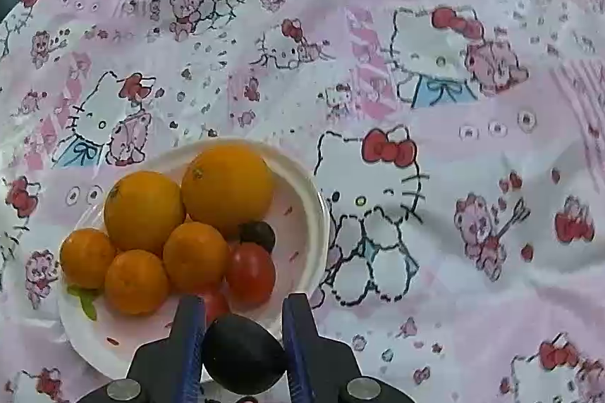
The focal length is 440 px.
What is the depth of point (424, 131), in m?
0.283
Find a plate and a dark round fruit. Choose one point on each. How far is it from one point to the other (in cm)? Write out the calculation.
Plate: at (110, 338), depth ≈ 27.0 cm
Dark round fruit: at (243, 357), depth ≈ 11.1 cm
Offset across the image ≈ 10.2 cm
Depth offset = 27.0 - 11.1 = 15.9 cm
Straight-line distance = √(offset across the image² + depth offset²) = √(10.2² + 15.9²) = 18.9 cm
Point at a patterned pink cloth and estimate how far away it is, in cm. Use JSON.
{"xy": [560, 138], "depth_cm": 22.8}
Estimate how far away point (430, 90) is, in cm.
30.4
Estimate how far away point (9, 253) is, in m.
0.344
